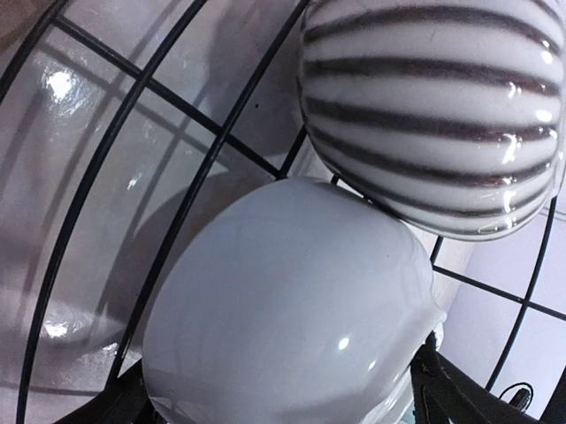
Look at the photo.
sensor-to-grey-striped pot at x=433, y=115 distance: 5.3 cm
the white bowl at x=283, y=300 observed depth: 6.4 cm
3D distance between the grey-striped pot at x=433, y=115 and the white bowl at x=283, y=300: 4.8 cm
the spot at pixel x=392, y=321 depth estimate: 6.7 cm
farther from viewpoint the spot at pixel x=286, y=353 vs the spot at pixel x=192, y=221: the spot at pixel x=192, y=221
